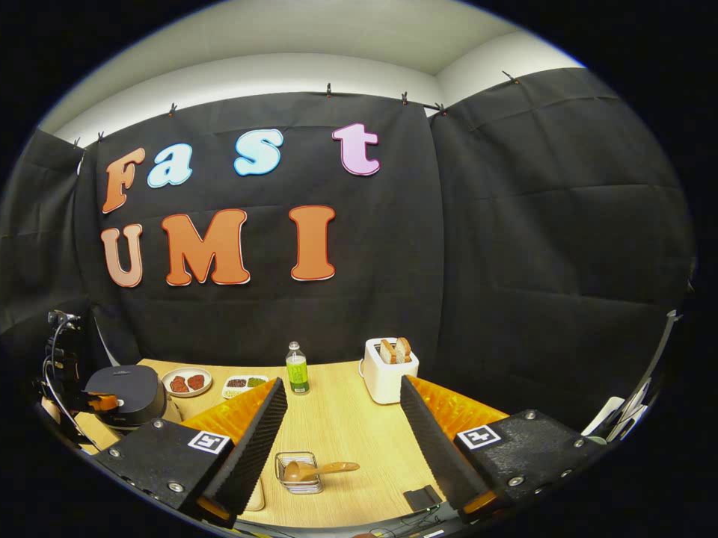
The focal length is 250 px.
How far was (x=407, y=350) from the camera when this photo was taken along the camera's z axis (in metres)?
0.615

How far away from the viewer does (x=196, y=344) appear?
31.56 inches

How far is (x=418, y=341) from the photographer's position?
102.3 cm

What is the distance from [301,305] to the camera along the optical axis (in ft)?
2.953

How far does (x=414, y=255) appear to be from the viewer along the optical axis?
38.50 inches

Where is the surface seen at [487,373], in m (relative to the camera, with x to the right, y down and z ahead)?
(0.527, 0.466, 0.779)

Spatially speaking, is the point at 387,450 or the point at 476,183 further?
the point at 476,183

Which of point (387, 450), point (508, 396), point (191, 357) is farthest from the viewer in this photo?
point (191, 357)

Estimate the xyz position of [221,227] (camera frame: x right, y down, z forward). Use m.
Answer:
(-0.518, -0.183, 0.788)

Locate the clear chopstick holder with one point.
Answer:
(299, 472)

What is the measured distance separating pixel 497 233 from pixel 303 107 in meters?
1.004

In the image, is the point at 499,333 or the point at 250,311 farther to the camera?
the point at 250,311

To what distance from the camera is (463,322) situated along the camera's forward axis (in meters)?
0.922

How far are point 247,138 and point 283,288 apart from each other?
72.6cm

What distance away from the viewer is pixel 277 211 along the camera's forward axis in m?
0.840

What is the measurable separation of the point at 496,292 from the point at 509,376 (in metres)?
0.376

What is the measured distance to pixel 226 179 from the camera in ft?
2.540

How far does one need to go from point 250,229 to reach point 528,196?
1021 millimetres
